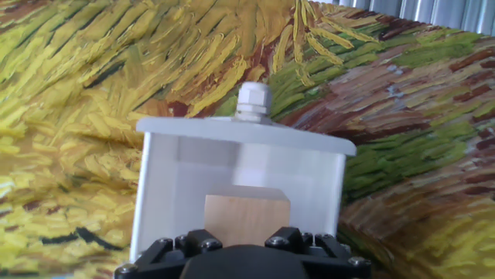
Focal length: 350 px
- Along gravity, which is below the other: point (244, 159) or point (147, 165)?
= point (244, 159)
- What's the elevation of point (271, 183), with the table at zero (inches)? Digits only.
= 4.1
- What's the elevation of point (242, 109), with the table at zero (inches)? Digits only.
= 6.3
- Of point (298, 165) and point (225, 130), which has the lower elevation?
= point (298, 165)
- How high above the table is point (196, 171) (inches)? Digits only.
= 3.9
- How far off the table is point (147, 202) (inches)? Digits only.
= 6.7
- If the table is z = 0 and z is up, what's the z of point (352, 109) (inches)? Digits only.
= 0.0
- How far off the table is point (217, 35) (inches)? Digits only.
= 0.0
